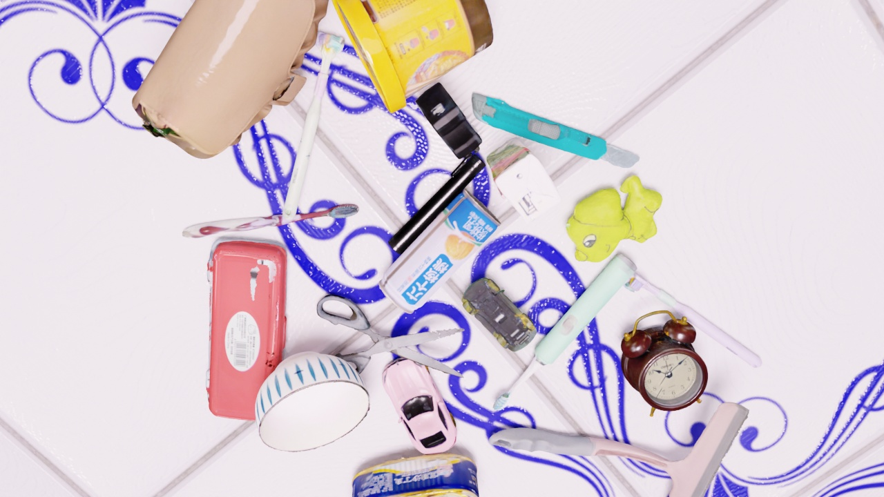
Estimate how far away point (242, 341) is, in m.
0.664
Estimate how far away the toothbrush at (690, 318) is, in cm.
70.1
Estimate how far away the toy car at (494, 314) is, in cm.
68.4
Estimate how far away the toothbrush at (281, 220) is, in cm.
66.4
